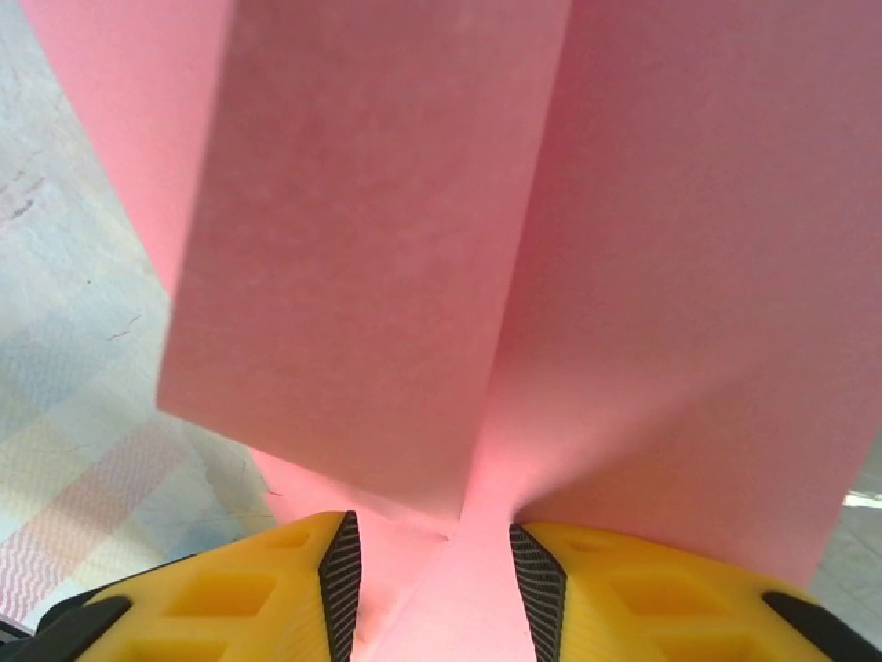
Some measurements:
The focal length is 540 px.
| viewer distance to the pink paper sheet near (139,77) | 6.6 centimetres |
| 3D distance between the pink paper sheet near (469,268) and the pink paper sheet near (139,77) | 4.7 centimetres |
